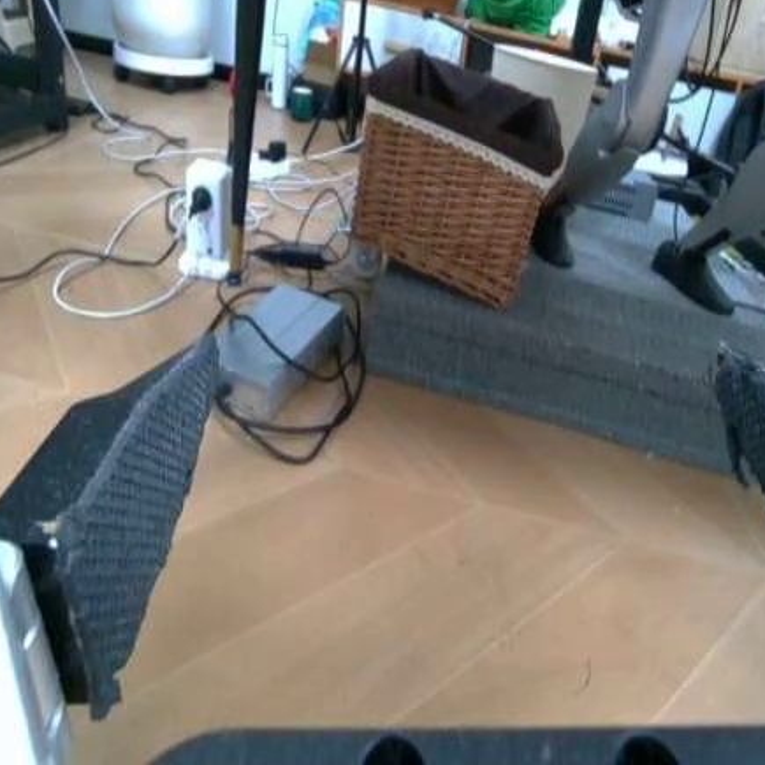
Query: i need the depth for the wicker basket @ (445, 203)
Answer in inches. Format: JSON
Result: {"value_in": 36.3}
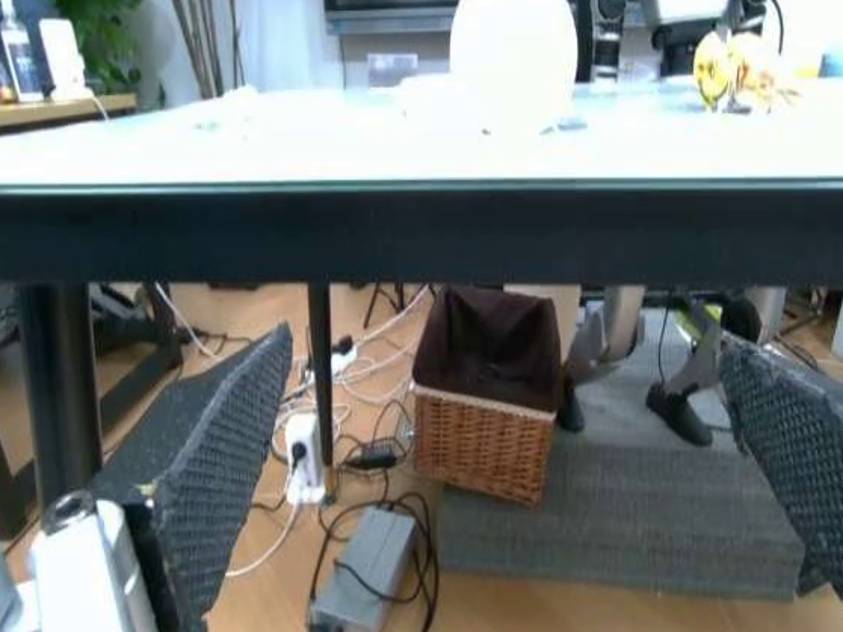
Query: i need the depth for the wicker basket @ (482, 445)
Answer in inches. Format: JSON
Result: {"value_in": 41.9}
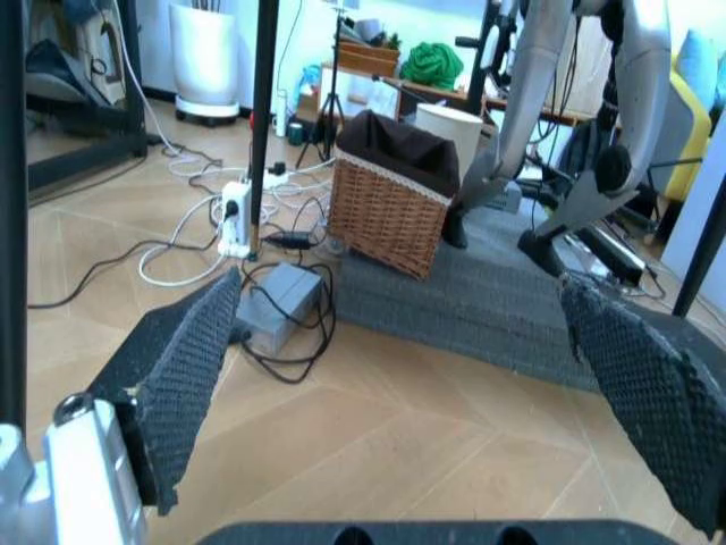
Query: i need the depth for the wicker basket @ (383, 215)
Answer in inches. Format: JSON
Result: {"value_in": 37.3}
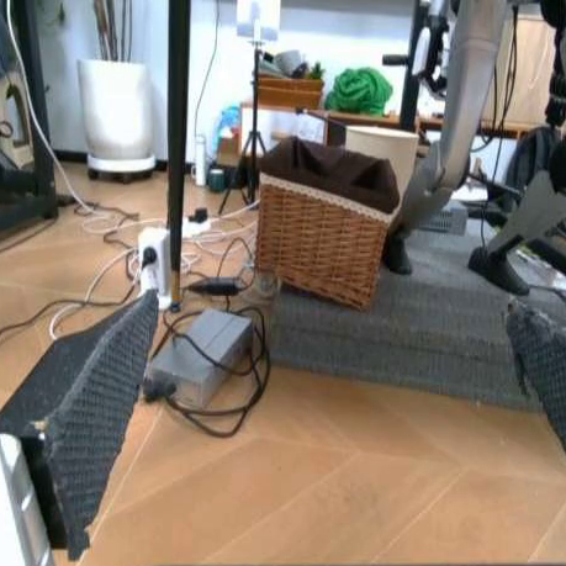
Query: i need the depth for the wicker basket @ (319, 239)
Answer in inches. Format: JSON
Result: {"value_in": 36.3}
